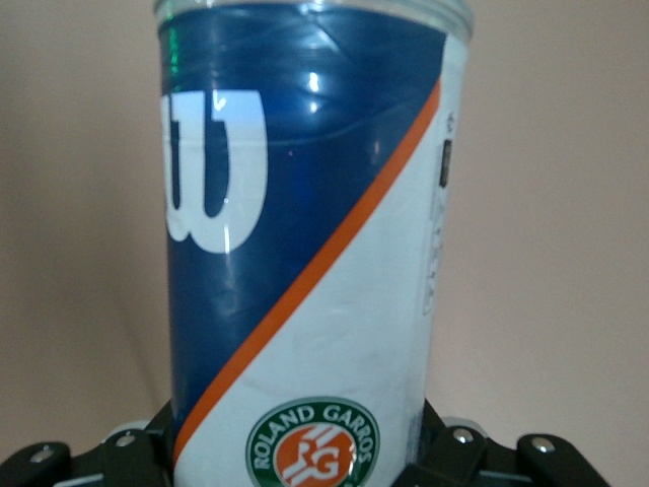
Input: Less than 2 in between the lens and the can seen at (305, 254)?
Output: No.
Input: Is the surface at (471, 275) nearer to the point the photo was taken from than the surface at (245, 211)?
Output: No.
Input: Find the distance between the surface at (206, 41) and the camera. Measure in inches.
Output: 3.1 in.
Input: Given the surface at (131, 233) and the surface at (509, 319), return the one closer to the camera.
Output: The surface at (509, 319).
Input: From this vantage point, how far off is the surface at (97, 265)? Measure in inches.
Output: 11.0 in.
